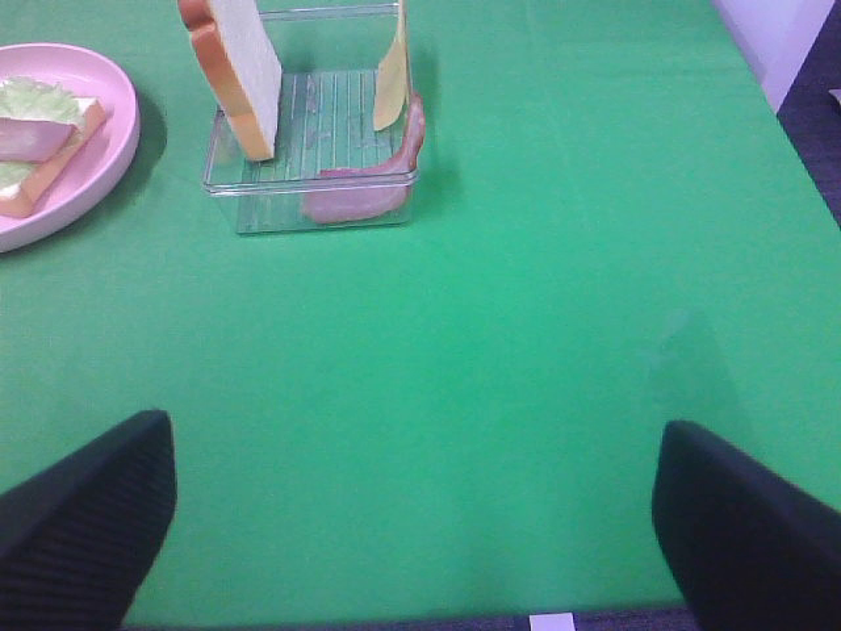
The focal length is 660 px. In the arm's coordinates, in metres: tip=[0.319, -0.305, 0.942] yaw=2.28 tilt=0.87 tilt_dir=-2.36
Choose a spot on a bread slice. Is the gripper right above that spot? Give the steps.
Bread slice: at (234, 51)
Where the gripper would land: (449, 581)
Offset right in the picture ≈ -0.126 m
Offset up in the picture ≈ 0.307 m
Picture right, in the arm's axes = (cos(yaw), sin(yaw)) = (cos(2.28), sin(2.28)) = (-0.651, 0.759)
Picture up, in the arm's axes = (-sin(yaw), cos(yaw)) = (-0.759, -0.651)
Move = offset right · picture right + offset up · picture up = -0.126 · (-0.651, 0.759) + 0.307 · (-0.759, -0.651) = (-0.151, -0.295) m
Goal = tip + move = (0.319, -0.305) + (-0.151, -0.295) = (0.168, -0.600) m
Distance to move = √((-0.151)² + (-0.295)²) = 0.331 m
Lined up (within 0.02 m)? 0.331 ≥ 0.02, so no
